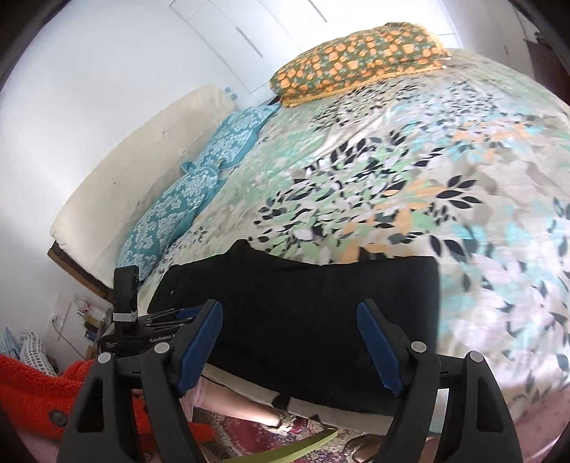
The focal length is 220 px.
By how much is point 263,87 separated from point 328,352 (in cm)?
260.2

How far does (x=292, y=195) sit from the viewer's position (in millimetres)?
537

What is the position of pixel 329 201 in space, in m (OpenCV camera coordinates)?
(0.085, -0.088, 0.438)

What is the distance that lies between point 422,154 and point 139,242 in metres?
0.981

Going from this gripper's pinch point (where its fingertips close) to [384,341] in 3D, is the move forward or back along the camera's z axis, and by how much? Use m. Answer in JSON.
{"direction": "back", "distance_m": 0.050}

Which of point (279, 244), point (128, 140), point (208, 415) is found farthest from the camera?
point (128, 140)

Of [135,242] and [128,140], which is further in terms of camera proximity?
[128,140]

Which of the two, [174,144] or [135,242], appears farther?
[174,144]

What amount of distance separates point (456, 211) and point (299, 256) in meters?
0.266

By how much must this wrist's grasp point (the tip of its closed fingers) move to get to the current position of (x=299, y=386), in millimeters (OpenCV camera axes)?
(12, 129, 89)

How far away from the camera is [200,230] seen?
730 mm

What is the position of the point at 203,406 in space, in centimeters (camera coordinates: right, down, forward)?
(-20.9, 40.2, 40.5)

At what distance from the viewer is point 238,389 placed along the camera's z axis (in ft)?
0.890

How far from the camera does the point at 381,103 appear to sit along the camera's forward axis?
23.27 inches

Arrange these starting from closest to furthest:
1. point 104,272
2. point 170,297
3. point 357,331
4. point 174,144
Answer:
1. point 357,331
2. point 170,297
3. point 104,272
4. point 174,144

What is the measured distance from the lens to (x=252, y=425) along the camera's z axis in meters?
0.595

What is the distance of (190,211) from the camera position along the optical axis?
820 millimetres

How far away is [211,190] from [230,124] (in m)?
0.682

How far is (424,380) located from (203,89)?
194.7cm

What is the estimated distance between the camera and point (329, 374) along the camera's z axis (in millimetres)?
207

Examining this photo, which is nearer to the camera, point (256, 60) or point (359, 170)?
point (359, 170)

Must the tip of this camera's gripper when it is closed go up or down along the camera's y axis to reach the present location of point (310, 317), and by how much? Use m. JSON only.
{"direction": "down", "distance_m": 0.056}

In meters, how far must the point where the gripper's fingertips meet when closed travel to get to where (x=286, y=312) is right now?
0.174

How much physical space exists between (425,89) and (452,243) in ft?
2.146

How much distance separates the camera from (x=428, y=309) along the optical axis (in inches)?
7.32

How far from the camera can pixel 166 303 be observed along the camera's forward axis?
1.612 feet

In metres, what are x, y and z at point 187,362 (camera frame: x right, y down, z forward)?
(-0.038, 0.045, 0.068)
